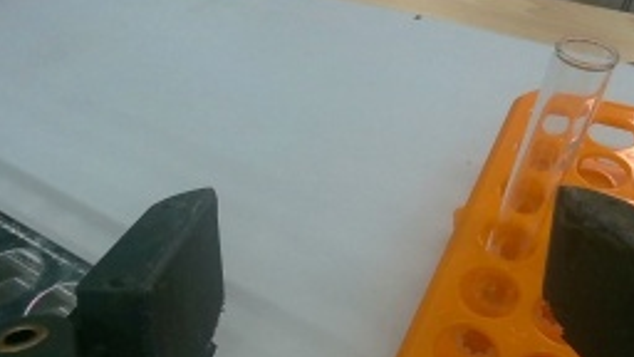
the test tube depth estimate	12.9 centimetres
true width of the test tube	1.5 centimetres
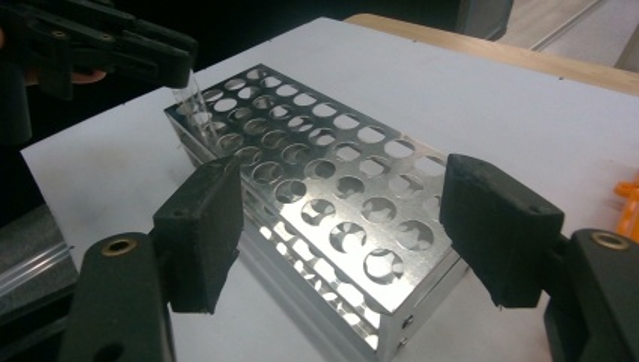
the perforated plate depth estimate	19.4 centimetres
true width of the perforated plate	10.1 centimetres
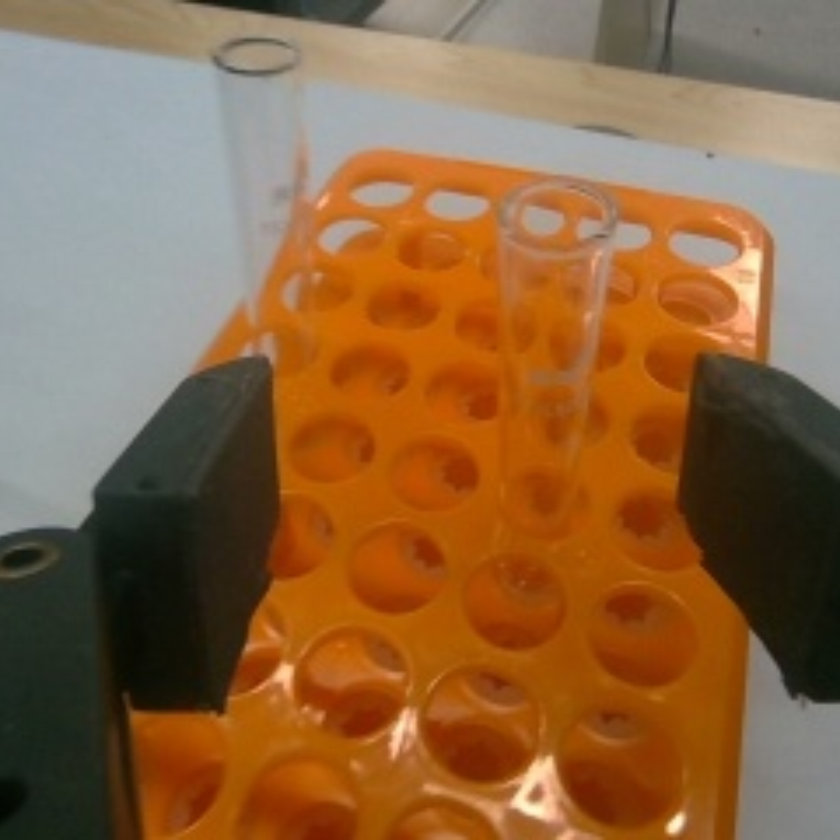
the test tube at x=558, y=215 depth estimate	10.1 centimetres
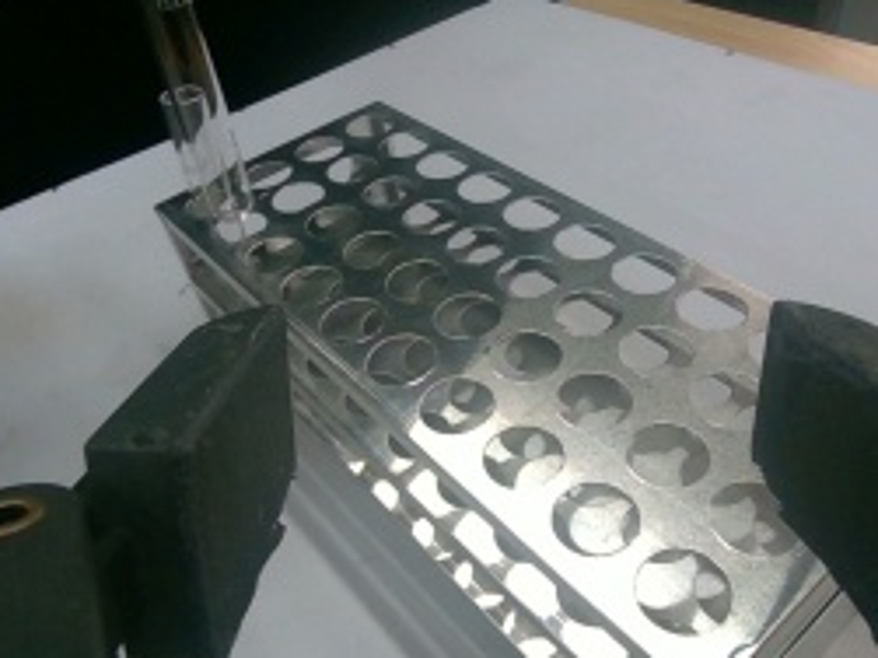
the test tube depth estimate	23.7 centimetres
